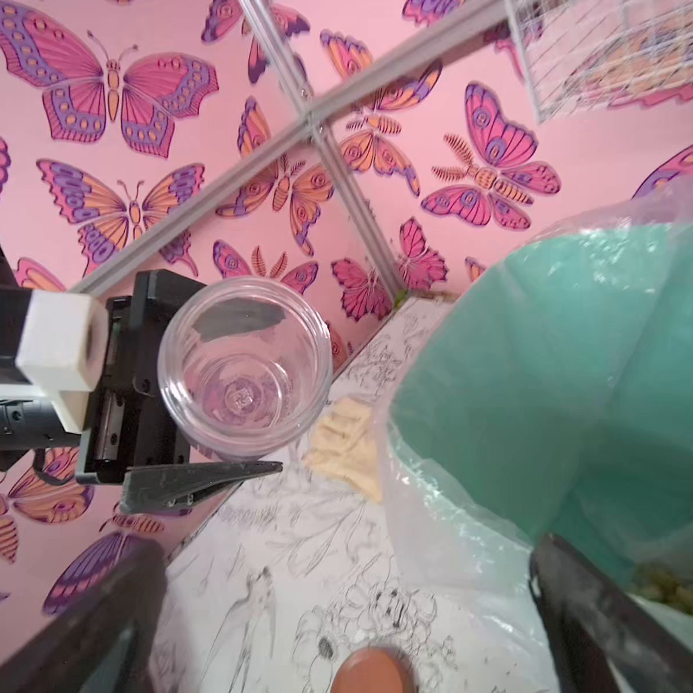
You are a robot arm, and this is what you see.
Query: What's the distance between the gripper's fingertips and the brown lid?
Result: Roughly 36.5 centimetres
